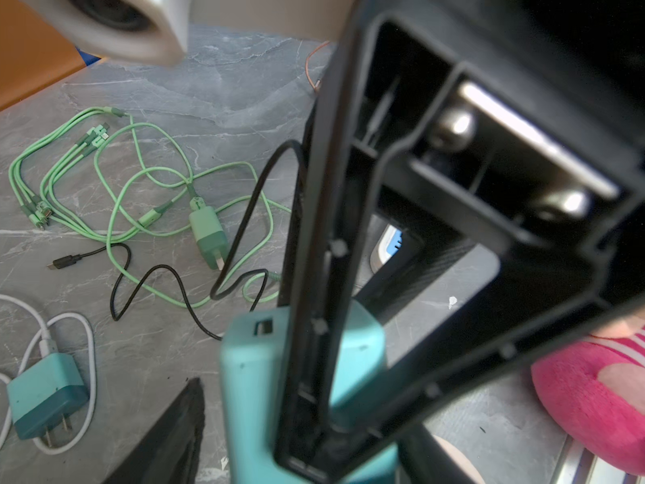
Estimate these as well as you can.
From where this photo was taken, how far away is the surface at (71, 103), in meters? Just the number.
0.343

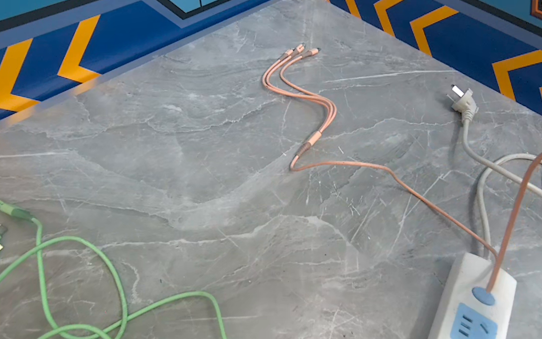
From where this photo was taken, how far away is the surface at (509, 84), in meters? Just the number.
0.545

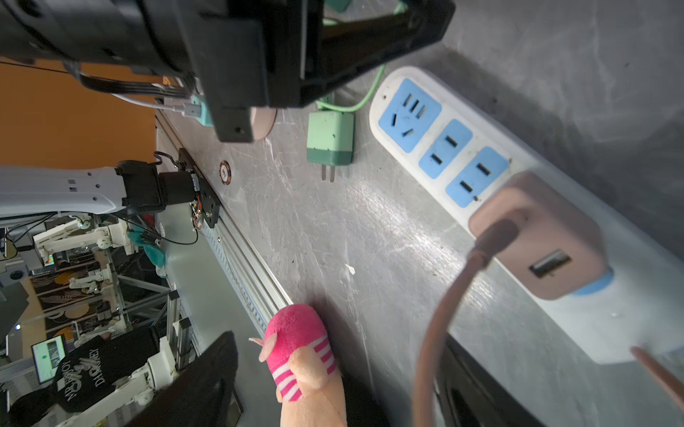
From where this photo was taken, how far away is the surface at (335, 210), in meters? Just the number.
0.260

